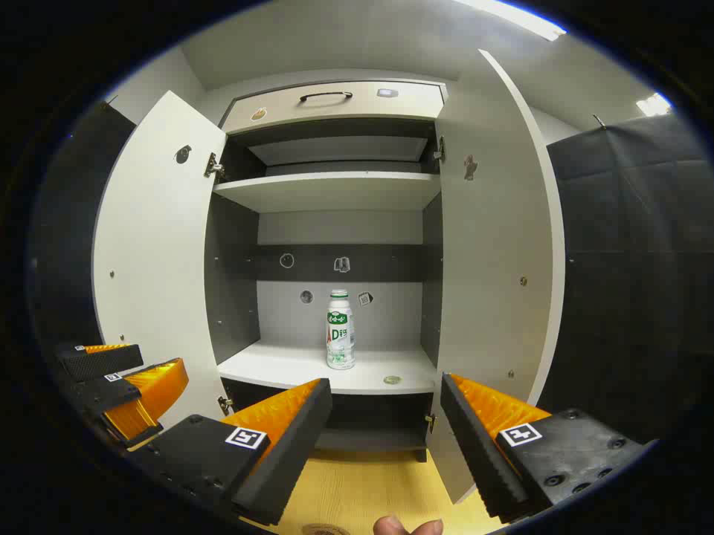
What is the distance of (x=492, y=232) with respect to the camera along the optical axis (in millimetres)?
228

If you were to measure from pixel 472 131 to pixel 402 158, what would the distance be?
1.419 feet

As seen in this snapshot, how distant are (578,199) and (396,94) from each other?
0.915m

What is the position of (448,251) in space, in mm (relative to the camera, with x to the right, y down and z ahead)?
(153, -31, 377)

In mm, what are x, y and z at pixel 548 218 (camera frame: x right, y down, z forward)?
(143, -44, 134)

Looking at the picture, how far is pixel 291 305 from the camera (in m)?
0.716

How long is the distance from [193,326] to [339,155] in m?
0.621

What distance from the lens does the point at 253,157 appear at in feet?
1.908

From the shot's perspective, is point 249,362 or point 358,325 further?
point 358,325

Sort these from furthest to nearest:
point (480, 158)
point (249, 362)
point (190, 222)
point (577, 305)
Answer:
point (577, 305) > point (249, 362) > point (190, 222) > point (480, 158)

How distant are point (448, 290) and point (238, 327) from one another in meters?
0.539

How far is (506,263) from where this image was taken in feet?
0.654

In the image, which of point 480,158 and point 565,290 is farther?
point 565,290

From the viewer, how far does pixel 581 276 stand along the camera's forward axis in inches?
26.05

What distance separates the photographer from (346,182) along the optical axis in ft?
1.476

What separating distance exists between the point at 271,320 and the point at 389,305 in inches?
15.03

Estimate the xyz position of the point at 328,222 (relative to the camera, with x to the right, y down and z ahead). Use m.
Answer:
(-0.088, -0.154, 0.709)

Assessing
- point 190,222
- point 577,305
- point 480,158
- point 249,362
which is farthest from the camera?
point 577,305

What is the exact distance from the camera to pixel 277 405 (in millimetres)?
103

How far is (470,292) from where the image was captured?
0.951 ft

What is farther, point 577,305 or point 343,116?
point 577,305

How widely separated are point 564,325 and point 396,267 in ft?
2.707

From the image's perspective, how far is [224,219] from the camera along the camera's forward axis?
0.503 meters
